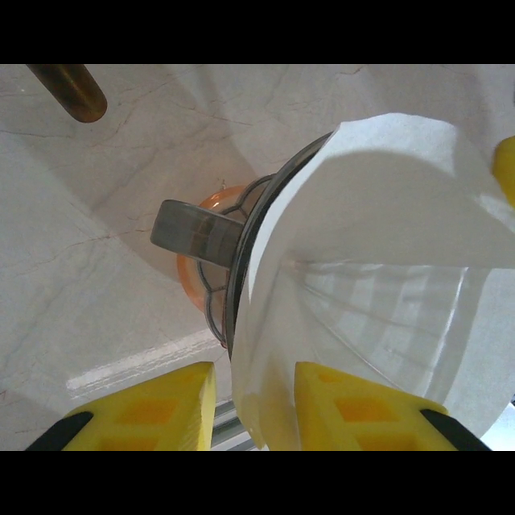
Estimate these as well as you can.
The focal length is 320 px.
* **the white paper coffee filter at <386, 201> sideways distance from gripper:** right by 4 cm
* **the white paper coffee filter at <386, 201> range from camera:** 11 cm
